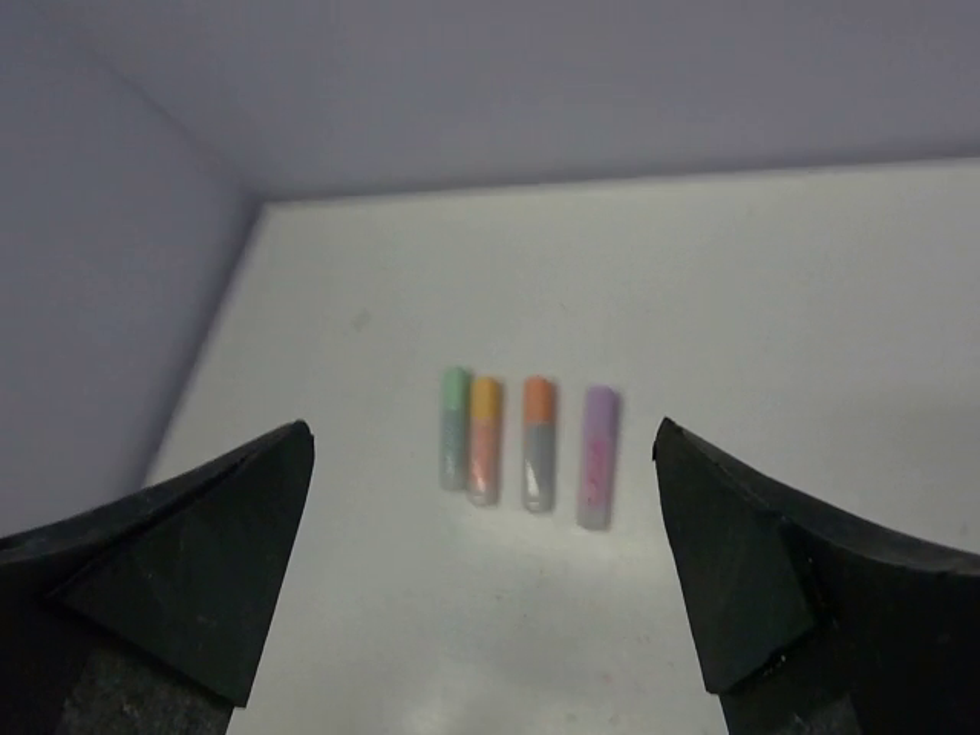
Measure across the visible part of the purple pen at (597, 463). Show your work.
Actual span ~ 12.1 cm
Endpoints: (593, 529), (603, 387)
Span in pixels = sqrt((603 - 593)**2 + (529 - 387)**2) = 142 px
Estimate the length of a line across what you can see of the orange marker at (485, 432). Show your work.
Actual span ~ 11.6 cm
Endpoints: (484, 504), (486, 377)
Span in pixels = sqrt((486 - 484)**2 + (504 - 377)**2) = 127 px
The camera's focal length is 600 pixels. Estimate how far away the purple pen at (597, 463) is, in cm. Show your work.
Depth = focal length * actual span / span in pixels = 600 * 12.1 / 142 = 51.1 cm
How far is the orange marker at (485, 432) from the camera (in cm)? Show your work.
Depth = focal length * actual span / span in pixels = 600 * 11.6 / 127 = 54.8 cm
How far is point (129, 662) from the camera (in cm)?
7.9
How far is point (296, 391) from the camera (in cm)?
68.8
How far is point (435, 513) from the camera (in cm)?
55.1
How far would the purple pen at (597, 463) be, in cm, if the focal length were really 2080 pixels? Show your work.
Depth = focal length * actual span / span in pixels = 2080 * 12.1 / 142 = 177.2 cm
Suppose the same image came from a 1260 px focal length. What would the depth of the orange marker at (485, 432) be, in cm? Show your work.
Depth = focal length * actual span / span in pixels = 1260 * 11.6 / 127 = 115.1 cm
